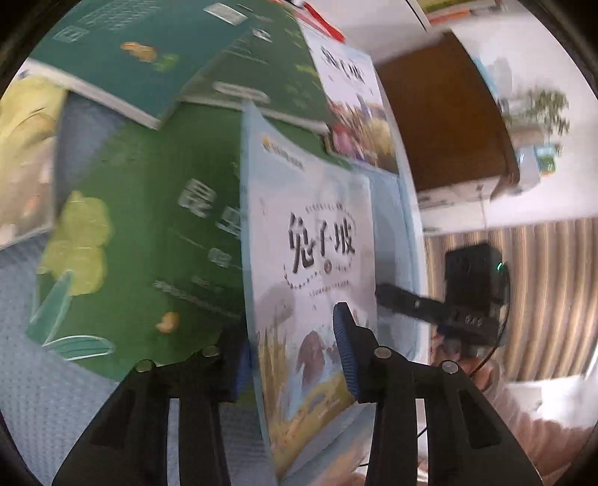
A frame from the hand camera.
Does the point at column 413, row 187 lie farther from the camera than the point at column 154, row 80? Return a boolean.
=> True
So which is further, the pale blue book at column 318, row 239 or the point at column 148, row 206?
=> The pale blue book at column 318, row 239
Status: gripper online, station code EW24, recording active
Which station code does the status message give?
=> The station code is EW24.
20 cm — is the point at column 166, row 150 closer than that to the camera? Return a boolean.
=> True
Give me the range from the camera to the point at column 412, row 412.
=> Approximately 4.7 cm
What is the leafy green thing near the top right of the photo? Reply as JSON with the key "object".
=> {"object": "plant"}
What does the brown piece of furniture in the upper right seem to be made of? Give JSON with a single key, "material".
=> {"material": "wood"}
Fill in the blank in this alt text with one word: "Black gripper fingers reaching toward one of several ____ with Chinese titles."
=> Books
